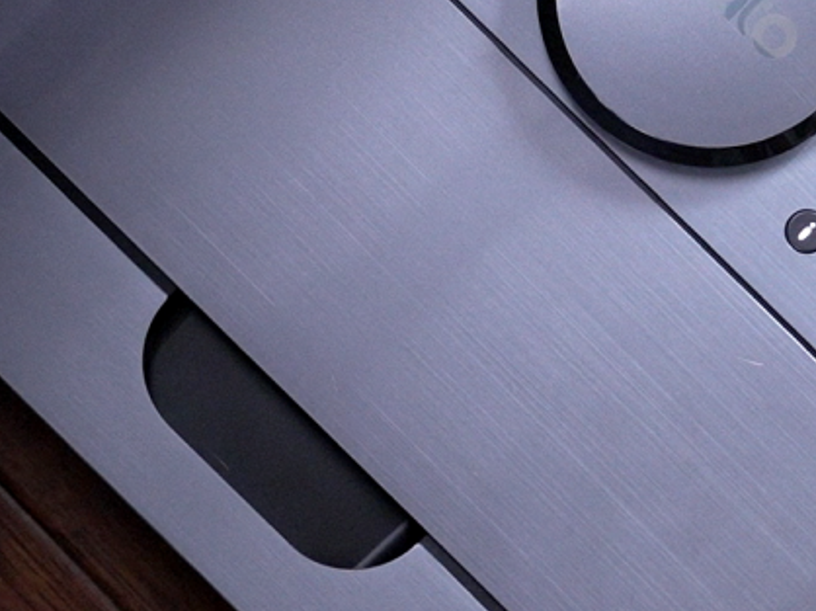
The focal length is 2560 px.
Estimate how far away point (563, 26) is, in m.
0.794
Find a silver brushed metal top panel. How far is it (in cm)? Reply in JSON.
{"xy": [440, 268], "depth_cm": 80.2}
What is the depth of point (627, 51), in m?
0.793
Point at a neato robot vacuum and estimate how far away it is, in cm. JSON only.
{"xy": [490, 229], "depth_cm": 80.2}
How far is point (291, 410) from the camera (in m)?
0.817
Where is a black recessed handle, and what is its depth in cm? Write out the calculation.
Pixel: (268, 446)
Endpoints: (149, 328), (389, 561)
Span in pixels = sqrt((389 - 149)**2 + (561 - 328)**2) = 334 px
Real span ~ 10.7 cm
Distance = focal length * real span / span in pixels = 2560 * 10.7 / 334 = 82.0 cm
